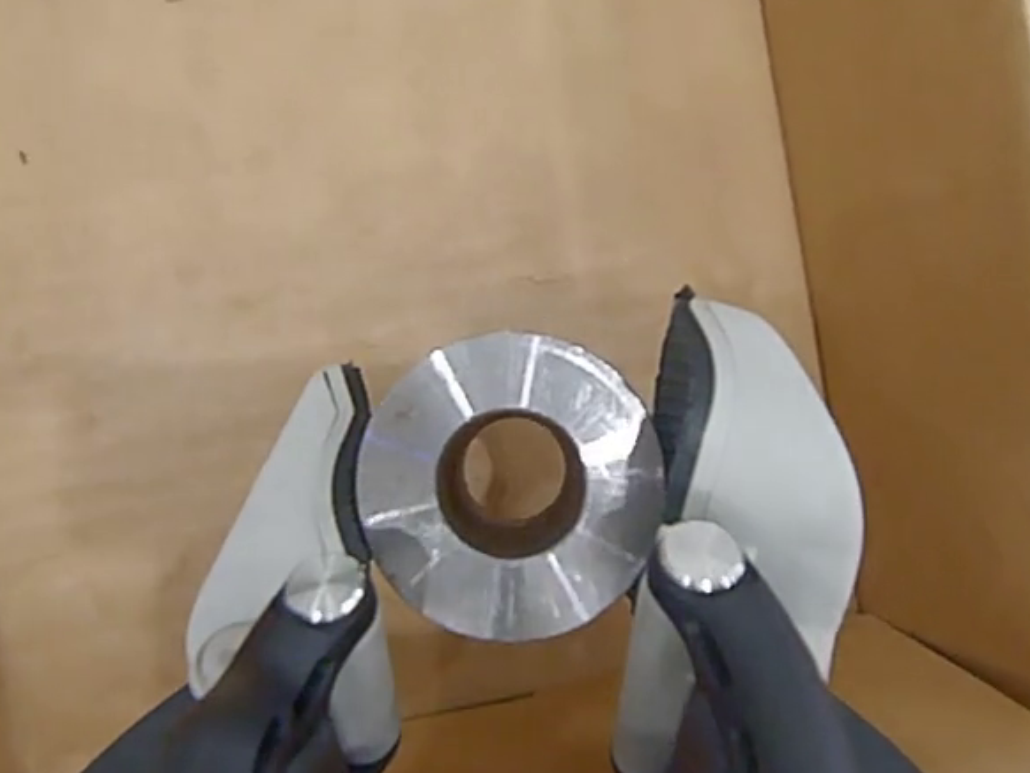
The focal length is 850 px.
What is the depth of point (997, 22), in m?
0.119
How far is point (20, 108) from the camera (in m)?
0.159
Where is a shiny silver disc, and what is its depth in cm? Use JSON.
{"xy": [480, 570], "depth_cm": 10.9}
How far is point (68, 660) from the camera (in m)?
0.160
